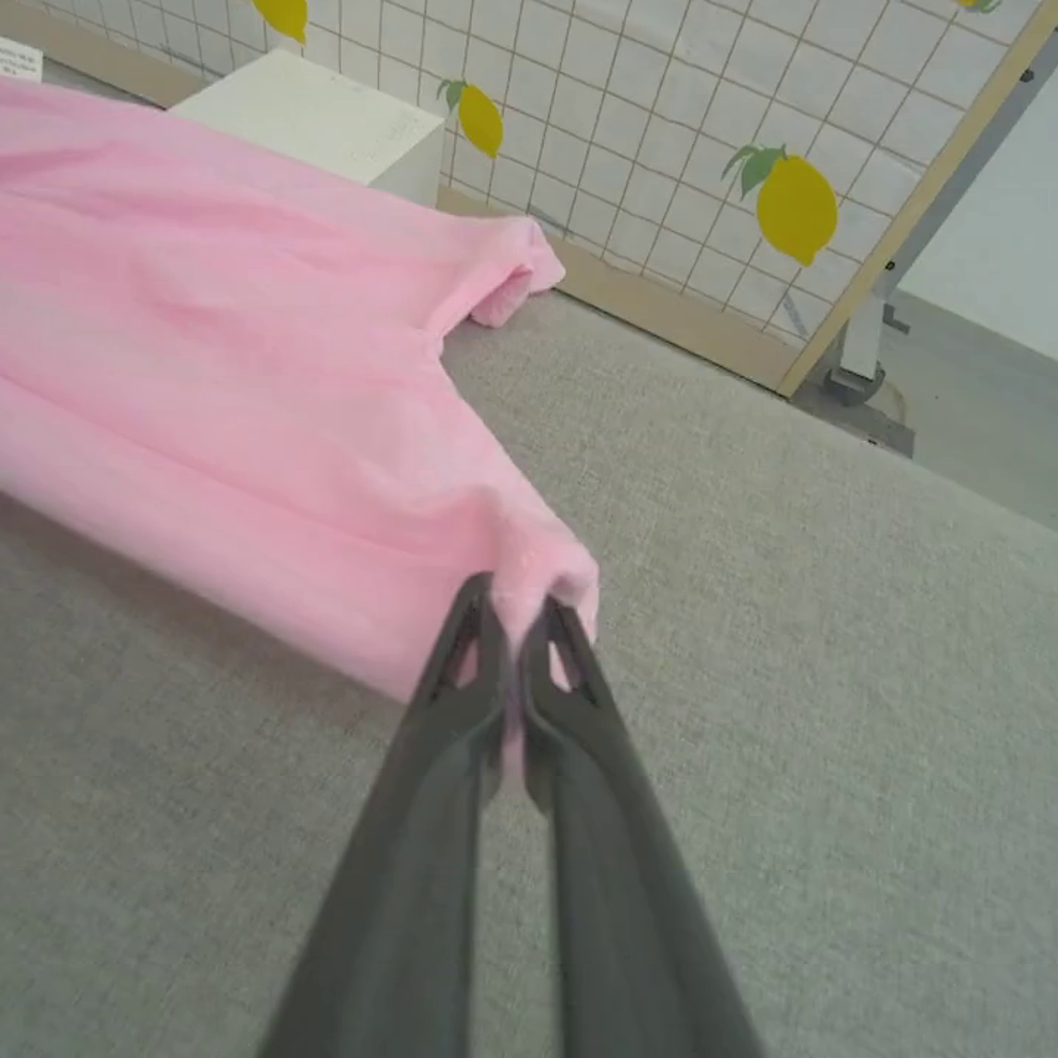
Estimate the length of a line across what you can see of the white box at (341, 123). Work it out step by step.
Physical size ~ 24.9 cm
Opposite edges: (220, 78), (439, 160)
Size in pixels = sqrt((439 - 220)**2 + (160 - 78)**2) = 234 px
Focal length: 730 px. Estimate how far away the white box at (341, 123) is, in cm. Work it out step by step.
Distance = focal length * physical size / size in pixels = 730 * 24.9 / 234 = 77.7 cm
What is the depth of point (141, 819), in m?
0.169
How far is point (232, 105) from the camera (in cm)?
74.3
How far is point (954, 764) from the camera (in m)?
0.216
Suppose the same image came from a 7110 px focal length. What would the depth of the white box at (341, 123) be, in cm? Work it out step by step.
Distance = focal length * physical size / size in pixels = 7110 * 24.9 / 234 = 756.6 cm
